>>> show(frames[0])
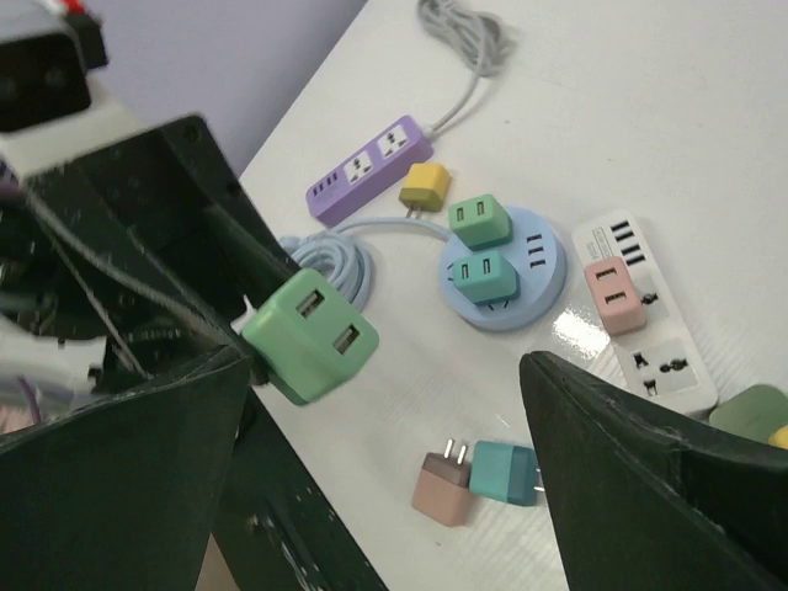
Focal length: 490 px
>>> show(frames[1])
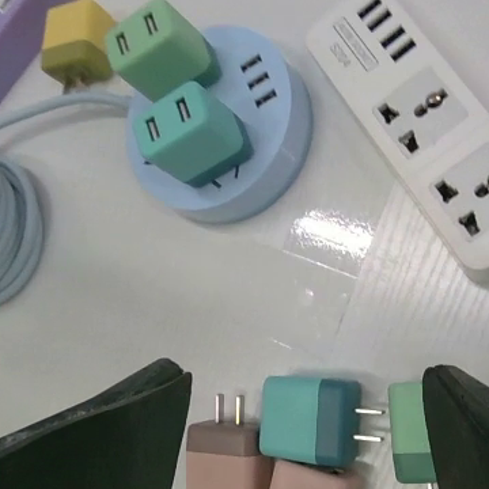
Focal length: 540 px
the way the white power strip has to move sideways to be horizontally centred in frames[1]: left.
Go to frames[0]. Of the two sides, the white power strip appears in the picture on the right.
